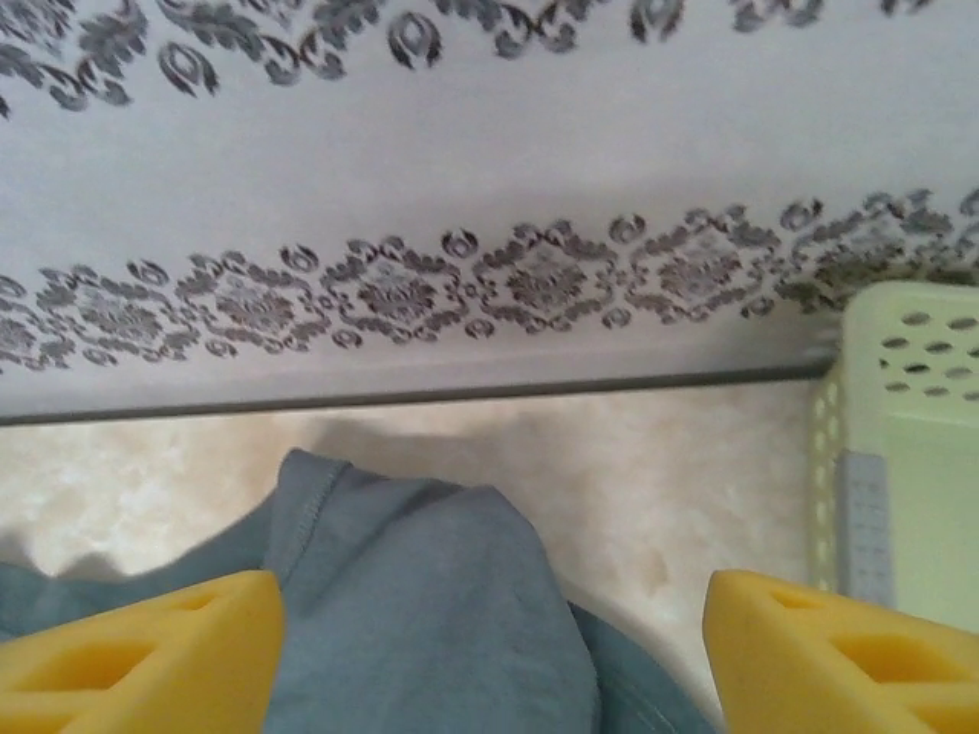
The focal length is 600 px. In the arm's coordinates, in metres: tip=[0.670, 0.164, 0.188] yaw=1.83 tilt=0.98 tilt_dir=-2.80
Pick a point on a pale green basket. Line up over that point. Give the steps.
Pale green basket: pixel (895, 405)
Going straight down, the gripper lands at: (539, 662)
Gap right in the image ≈ 0.155 m
Gap up in the image ≈ 0.097 m
Image right, in the arm's axes = (cos(yaw), sin(yaw)) = (cos(1.83), sin(1.83)) = (-0.256, 0.967)
Image up, in the arm's axes = (-sin(yaw), cos(yaw)) = (-0.967, -0.256)
Move = gap right · image right + gap up · image up = 0.155 · (-0.256, 0.967) + 0.097 · (-0.967, -0.256) = (-0.133, 0.125) m
New position = tip + move = (0.670, 0.164) + (-0.133, 0.125) = (0.537, 0.289) m
Distance to move = √((-0.133)² + 0.125²) = 0.183 m
Lined up before moving (within 0.02 m)? 0.183 ≥ 0.02, so no
